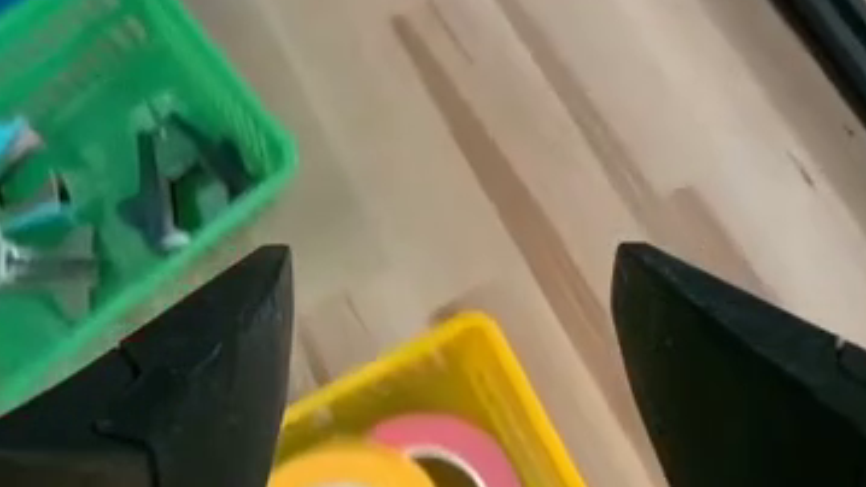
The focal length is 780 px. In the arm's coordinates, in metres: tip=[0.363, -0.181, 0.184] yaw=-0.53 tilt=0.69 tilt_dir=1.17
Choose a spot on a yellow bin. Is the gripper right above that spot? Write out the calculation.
Yellow bin: at (454, 372)
Going straight down, the gripper lands at: (472, 347)
Offset right in the image ≈ -0.006 m
Offset up in the image ≈ -0.006 m
Image right, in the arm's axes = (cos(yaw), sin(yaw)) = (cos(-0.53), sin(-0.53)) = (0.863, -0.506)
Image up, in the arm's axes = (-sin(yaw), cos(yaw)) = (0.506, 0.863)
Move = offset right × image right + offset up × image up = -0.006 × (0.863, -0.506) + (-0.006) × (0.506, 0.863) = (-0.008, -0.002) m
Goal = tip + move = (0.363, -0.181) + (-0.008, -0.002) = (0.355, -0.183) m
Distance to move = √((-0.008)² + (-0.002)²) = 0.008 m
Lined up (within 0.02 m)? 0.008 < 0.02, so yes
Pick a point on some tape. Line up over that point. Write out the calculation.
Tape: at (346, 468)
Going straight down, the gripper lands at: (472, 347)
Offset right in the image ≈ -0.034 m
Offset up in the image ≈ -0.034 m
Image right, in the arm's axes = (cos(yaw), sin(yaw)) = (cos(-0.53), sin(-0.53)) = (0.863, -0.506)
Image up, in the arm's axes = (-sin(yaw), cos(yaw)) = (0.506, 0.863)
Move = offset right × image right + offset up × image up = -0.034 × (0.863, -0.506) + (-0.034) × (0.506, 0.863) = (-0.047, -0.012) m
Goal = tip + move = (0.363, -0.181) + (-0.047, -0.012) = (0.316, -0.193) m
Distance to move = √((-0.047)² + (-0.012)²) = 0.049 m
Lined up already (within 0.02 m)? 0.049 ≥ 0.02, so no
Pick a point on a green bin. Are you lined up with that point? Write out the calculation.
Green bin: at (100, 47)
Going straight down, the gripper lands at: (472, 347)
Offset right in the image ≈ -0.144 m
Offset up in the image ≈ 0.117 m
Image right, in the arm's axes = (cos(yaw), sin(yaw)) = (cos(-0.53), sin(-0.53)) = (0.863, -0.506)
Image up, in the arm's axes = (-sin(yaw), cos(yaw)) = (0.506, 0.863)
Move = offset right × image right + offset up × image up = -0.144 × (0.863, -0.506) + 0.117 × (0.506, 0.863) = (-0.065, 0.174) m
Goal = tip + move = (0.363, -0.181) + (-0.065, 0.174) = (0.298, -0.007) m
Distance to move = √((-0.065)² + 0.174²) = 0.186 m
Lined up (within 0.02 m)? 0.186 ≥ 0.02, so no
